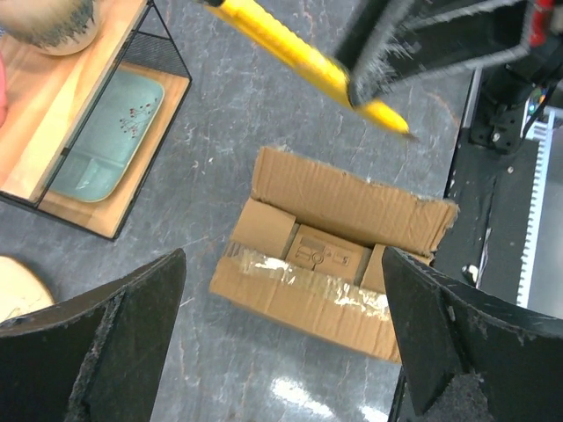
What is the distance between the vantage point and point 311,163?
347mm

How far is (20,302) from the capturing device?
48.1cm

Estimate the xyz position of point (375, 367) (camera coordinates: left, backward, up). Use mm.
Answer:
(-114, -441, -199)

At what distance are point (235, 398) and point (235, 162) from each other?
0.333 metres

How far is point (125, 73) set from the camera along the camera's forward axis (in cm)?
54.9

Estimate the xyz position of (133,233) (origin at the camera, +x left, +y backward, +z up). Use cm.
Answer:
(22.9, -51.3, -3.1)

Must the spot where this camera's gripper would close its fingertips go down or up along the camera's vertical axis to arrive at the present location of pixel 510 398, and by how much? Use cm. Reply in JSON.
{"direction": "down", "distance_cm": 1.7}

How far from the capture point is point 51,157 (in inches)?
14.46

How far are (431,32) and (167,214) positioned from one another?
17.74 inches

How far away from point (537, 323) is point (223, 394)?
0.448 metres

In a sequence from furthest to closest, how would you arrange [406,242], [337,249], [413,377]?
[337,249]
[406,242]
[413,377]

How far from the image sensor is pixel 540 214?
484mm

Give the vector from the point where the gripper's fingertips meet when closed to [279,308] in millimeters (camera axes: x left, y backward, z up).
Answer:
(5, -188, -75)

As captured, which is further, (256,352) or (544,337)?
(256,352)

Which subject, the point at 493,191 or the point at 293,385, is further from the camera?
the point at 493,191

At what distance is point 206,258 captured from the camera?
0.495m

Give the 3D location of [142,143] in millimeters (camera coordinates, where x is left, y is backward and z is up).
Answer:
(226, -536, 107)

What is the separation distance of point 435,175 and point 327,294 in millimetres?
288

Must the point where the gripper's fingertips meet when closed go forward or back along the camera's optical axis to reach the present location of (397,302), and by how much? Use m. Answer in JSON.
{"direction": "back", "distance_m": 0.020}

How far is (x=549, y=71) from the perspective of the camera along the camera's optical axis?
41.7 cm

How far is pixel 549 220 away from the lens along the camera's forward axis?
48.1 centimetres

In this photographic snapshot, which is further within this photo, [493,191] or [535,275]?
[493,191]

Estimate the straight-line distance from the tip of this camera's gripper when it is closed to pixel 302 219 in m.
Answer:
0.233

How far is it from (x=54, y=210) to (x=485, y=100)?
0.681 meters

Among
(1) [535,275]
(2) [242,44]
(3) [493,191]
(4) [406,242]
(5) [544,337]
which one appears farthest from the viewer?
(2) [242,44]

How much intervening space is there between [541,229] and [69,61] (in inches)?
25.64

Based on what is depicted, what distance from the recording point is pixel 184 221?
514mm
